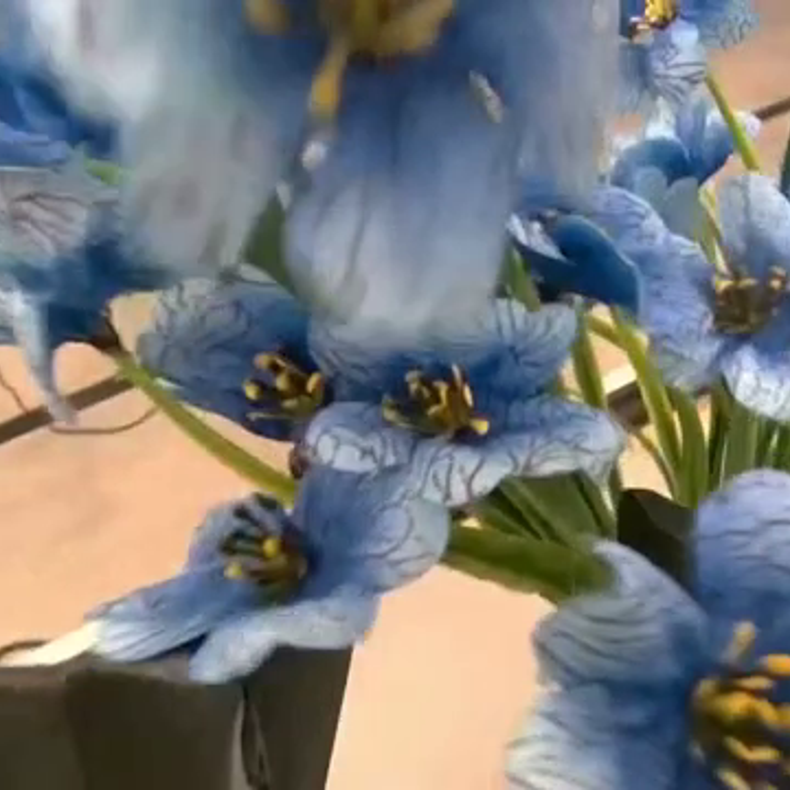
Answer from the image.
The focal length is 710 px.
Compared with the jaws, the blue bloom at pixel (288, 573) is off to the left.
